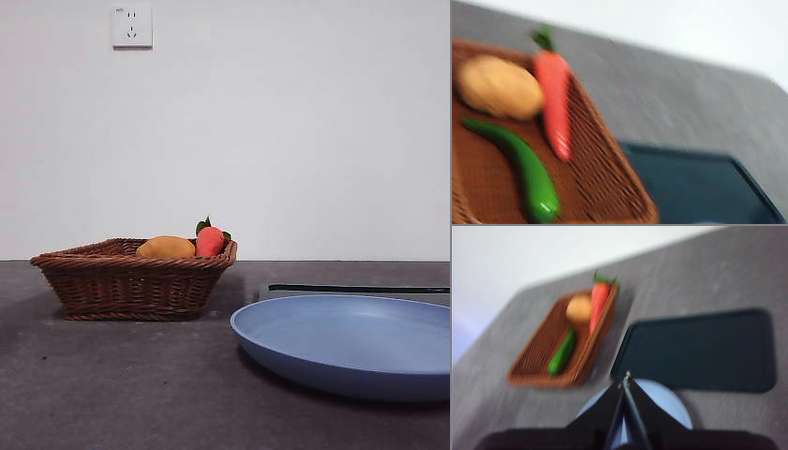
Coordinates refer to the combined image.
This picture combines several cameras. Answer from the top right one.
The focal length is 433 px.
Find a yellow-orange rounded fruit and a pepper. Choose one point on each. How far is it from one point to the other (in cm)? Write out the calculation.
Yellow-orange rounded fruit: pixel (500, 86), depth ≈ 46.7 cm
Pepper: pixel (534, 175), depth ≈ 41.1 cm
Offset across the image ≈ 10.6 cm
Depth offset = 46.7 − 41.1 = 5.6 cm
Distance = √(offset across the image² + depth offset²) = √(10.6² + 5.6²) = 12.0 cm
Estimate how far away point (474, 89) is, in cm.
46.4
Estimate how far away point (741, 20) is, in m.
1.01
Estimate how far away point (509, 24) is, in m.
0.73
